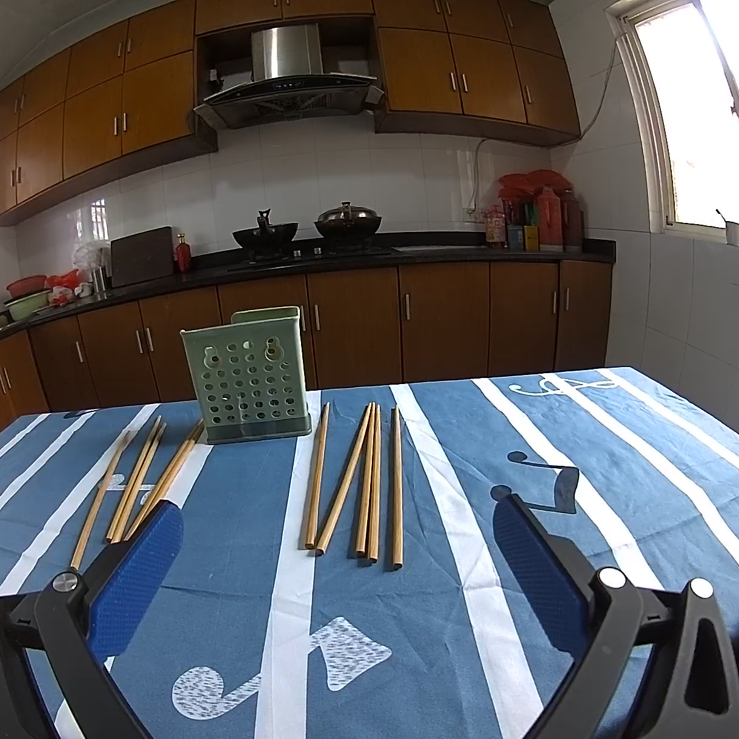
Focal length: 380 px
Input: Would the pale green perforated utensil holder located at (247, 364) be cut away before the middle if you cropped the photo bit by bit from its right side?
Output: No.
Input: To push the pale green perforated utensil holder located at (247, 364) aside, should the gripper travel along the right or left part of the frame?
Output: Left.
